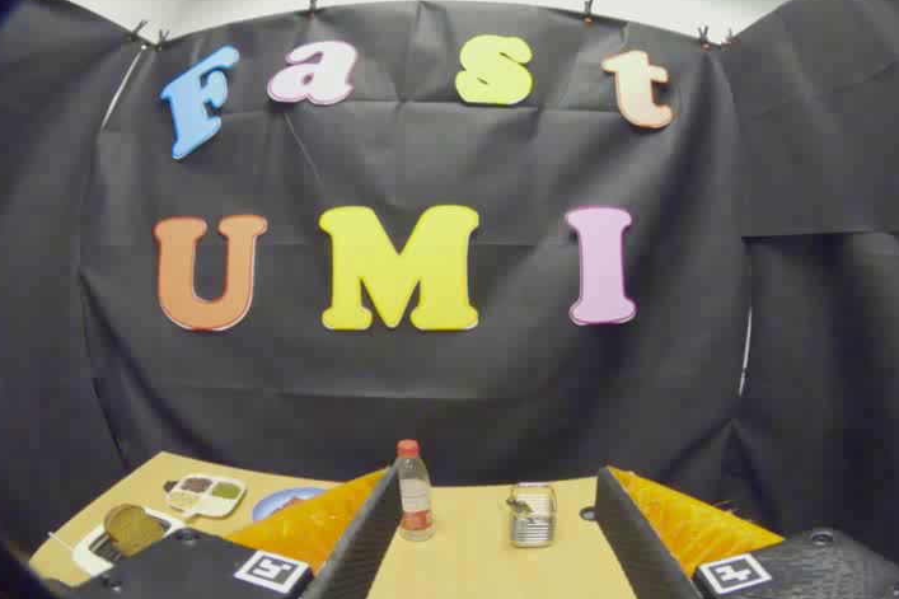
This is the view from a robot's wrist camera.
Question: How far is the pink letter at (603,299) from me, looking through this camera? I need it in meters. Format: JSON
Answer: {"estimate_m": 0.928}

